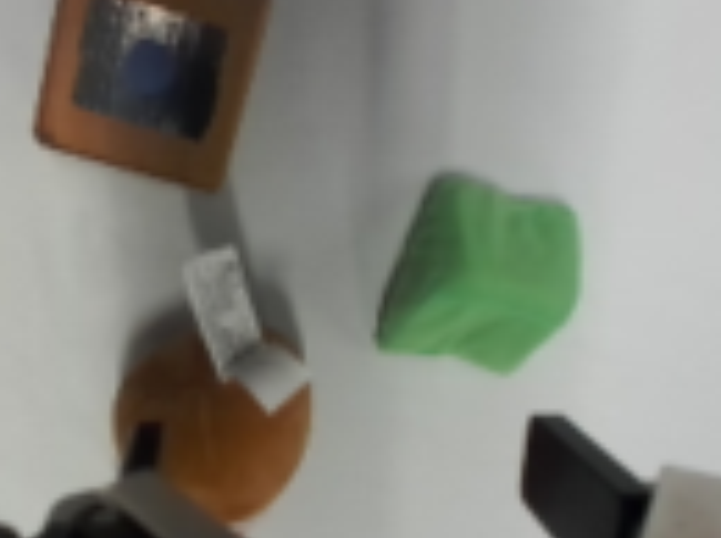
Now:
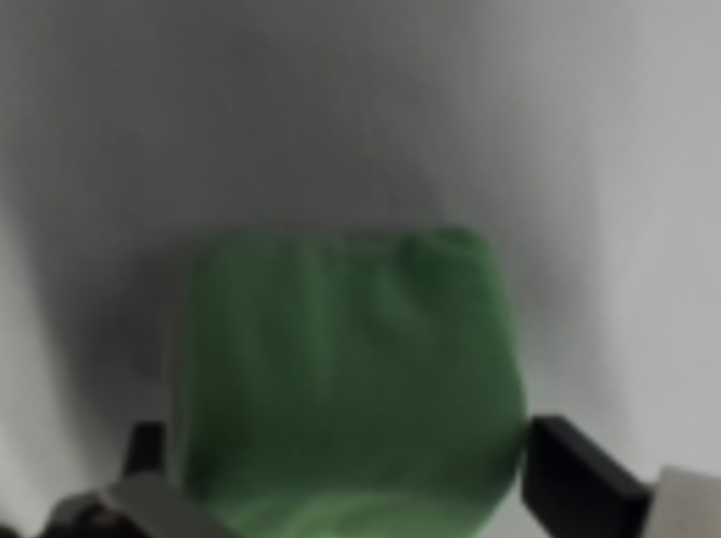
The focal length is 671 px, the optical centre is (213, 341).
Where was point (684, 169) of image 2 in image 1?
[660, 208]
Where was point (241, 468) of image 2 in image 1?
[454, 279]
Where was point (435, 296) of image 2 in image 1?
[546, 230]
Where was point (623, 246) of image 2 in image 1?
[622, 238]
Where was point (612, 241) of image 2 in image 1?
[618, 234]
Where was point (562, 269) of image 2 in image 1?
[592, 242]
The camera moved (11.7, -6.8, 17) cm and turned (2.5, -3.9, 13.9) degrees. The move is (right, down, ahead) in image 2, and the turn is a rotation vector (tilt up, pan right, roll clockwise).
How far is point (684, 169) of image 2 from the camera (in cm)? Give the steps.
Match in image 1: (660, 208)
Lens distortion: small
Without the rotation = (660, 208) rotated by (-2.5, 3.9, -13.9) degrees = (679, 120)
Shift in y = 120 - 169 = -49 px
Pixels from centre = 120 - 341 = -221 px
Depth = (focal length * move down - pixels from centre * move ahead) / shift = (671 * (-6.8) - (-221) * 17) / (-49) = (-4562.8 - (-3757)) / (-49) = -805.8 / (-49) = 16.4 cm
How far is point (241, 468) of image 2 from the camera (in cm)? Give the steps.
Match in image 1: (454, 279)
Lens distortion: small
Without the rotation = (454, 279) rotated by (-2.5, 3.9, -13.9) degrees = (486, 244)
Shift in x = 486 - 241 = 245 px
Pixels from centre = 486 - 213 = 273 px
Depth = (focal length * move right - pixels from centre * move ahead) / shift = (671 * 11.7 - 273 * 17) / 245 = (7850.7 - 4641) / 245 = 3209.7 / 245 = 13.1 cm
